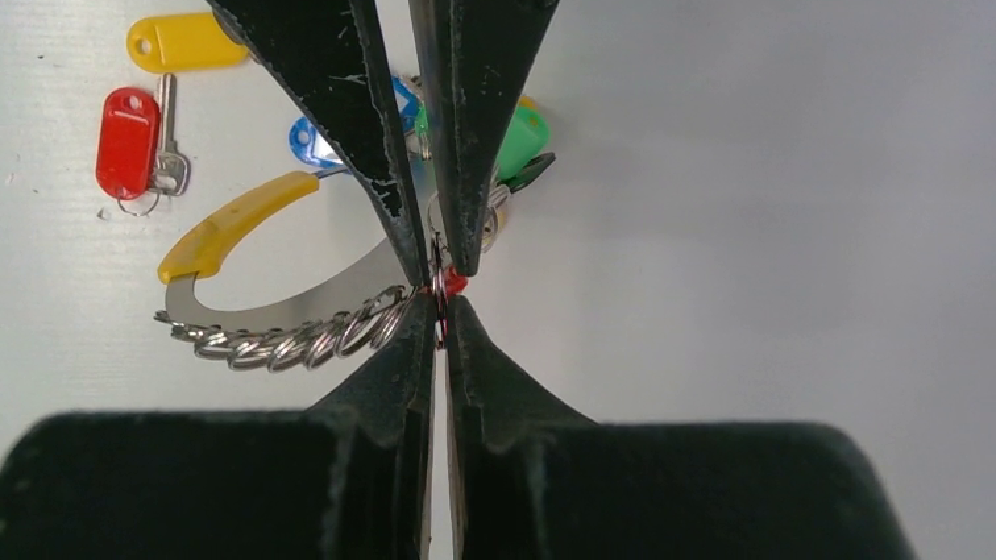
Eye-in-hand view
**How far ahead of the fingertips, in the direction they point, is the yellow-tagged key at (177, 42)? Give it in inches. Roughly is fine.**
5 inches

**If we only count the gripper's forward direction, how far is the red-tagged key at (129, 112) from the fingertips? Give it in inches. Roughly is fine.**
4 inches

**Would you say the red-tagged key at (129, 112) is left or right of the gripper?**
Left

**distance left right from fingers to the yellow-tagged key at (177, 42)? Give it in inches. Roughly is fine.**
4 inches left

